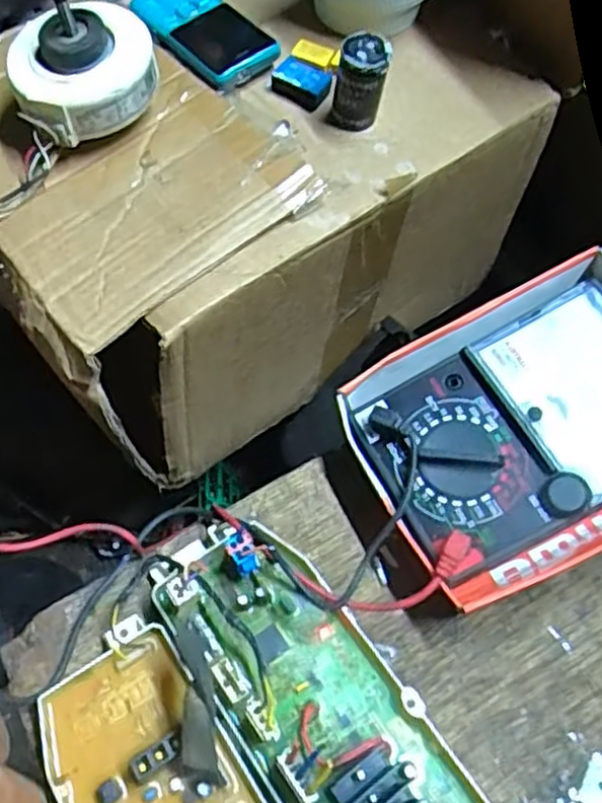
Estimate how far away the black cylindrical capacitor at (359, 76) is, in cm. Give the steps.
Edge pixels: (369, 32), (349, 132)
True size: about 6.3 cm
Size in pixels = sqrt((369 - 349)^2 + (132 - 32)^2) = 102 px
Focal length: about 720 px
Depth = focal length * true size / size in pixels = 720 * 6.3 / 102 = 44.5 cm
